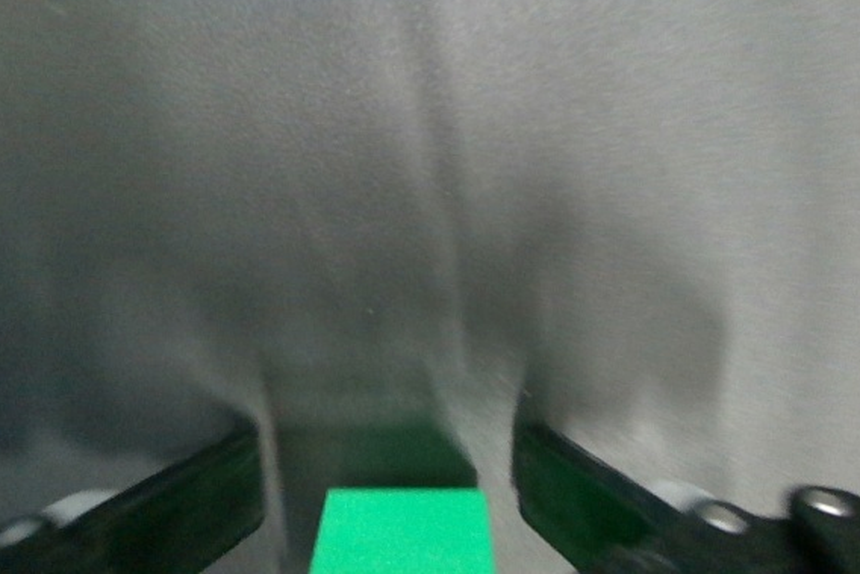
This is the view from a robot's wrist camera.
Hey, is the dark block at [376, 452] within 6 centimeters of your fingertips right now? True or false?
True.
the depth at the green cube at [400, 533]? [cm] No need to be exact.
11
